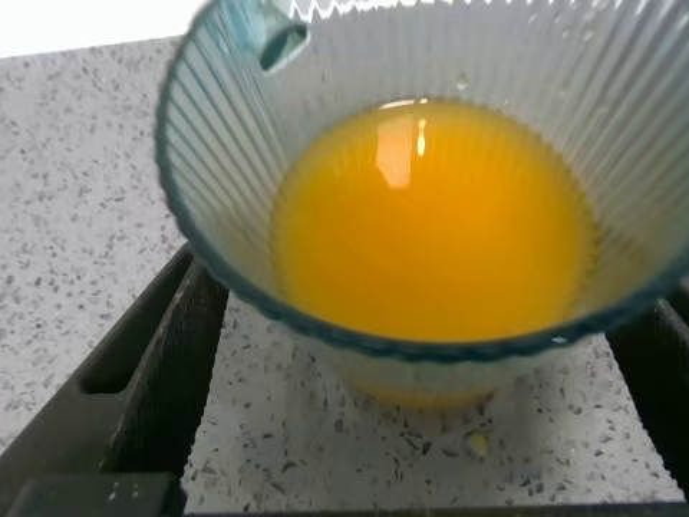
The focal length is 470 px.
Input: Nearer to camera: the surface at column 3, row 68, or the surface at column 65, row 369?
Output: the surface at column 65, row 369
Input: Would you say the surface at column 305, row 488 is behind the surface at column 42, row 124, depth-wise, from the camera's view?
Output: no
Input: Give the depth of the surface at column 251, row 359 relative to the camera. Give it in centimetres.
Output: approximately 16 centimeters
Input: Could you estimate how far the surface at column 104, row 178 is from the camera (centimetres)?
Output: approximately 21 centimeters
